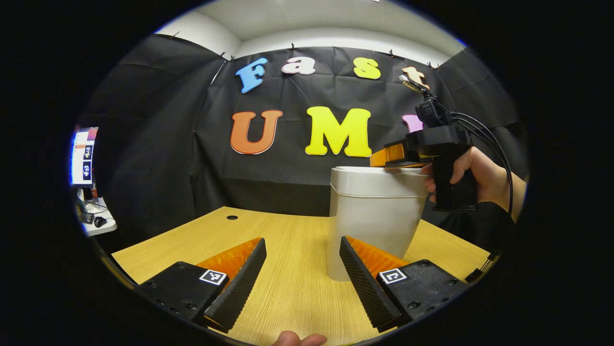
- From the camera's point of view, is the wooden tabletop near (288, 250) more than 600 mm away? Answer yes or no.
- no
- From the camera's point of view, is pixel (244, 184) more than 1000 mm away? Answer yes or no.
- no
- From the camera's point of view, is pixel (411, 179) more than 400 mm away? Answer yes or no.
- no
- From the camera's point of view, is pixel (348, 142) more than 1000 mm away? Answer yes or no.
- no
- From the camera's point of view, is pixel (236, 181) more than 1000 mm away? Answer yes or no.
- no
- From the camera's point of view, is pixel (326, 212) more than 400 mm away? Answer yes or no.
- yes
